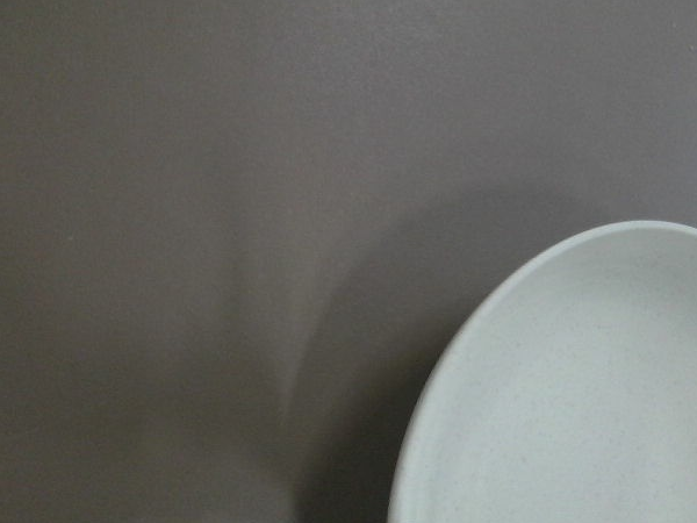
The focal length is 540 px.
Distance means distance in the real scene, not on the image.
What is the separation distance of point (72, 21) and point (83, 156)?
1.60 inches

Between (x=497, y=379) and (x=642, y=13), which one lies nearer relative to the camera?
(x=497, y=379)

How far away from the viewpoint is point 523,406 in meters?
0.19

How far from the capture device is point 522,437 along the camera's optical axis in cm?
18.9

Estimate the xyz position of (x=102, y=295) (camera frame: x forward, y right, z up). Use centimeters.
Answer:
(15.7, -7.1, -1.0)

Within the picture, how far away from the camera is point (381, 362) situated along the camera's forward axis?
187mm

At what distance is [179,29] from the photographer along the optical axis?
17.2 centimetres

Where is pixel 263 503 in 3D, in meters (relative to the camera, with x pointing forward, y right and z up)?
(0.168, -0.027, -0.076)

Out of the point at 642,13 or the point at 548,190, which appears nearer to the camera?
the point at 548,190

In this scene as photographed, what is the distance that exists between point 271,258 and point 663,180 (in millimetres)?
186

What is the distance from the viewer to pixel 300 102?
0.18 metres

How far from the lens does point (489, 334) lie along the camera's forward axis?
0.18m

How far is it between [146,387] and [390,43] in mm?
145

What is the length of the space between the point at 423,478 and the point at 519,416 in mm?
47

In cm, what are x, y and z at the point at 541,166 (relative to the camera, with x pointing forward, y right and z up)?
(22.0, 7.9, 3.9)

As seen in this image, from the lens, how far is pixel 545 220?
0.22 m

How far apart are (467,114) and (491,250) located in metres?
0.05

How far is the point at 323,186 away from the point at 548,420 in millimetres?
116

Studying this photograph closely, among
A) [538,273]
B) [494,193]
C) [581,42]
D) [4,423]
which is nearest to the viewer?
[4,423]

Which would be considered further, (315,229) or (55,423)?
(315,229)

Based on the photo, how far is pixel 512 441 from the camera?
18.8cm

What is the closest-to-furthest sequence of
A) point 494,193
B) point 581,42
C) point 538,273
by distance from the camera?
point 538,273 < point 494,193 < point 581,42

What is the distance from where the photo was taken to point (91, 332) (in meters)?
0.15
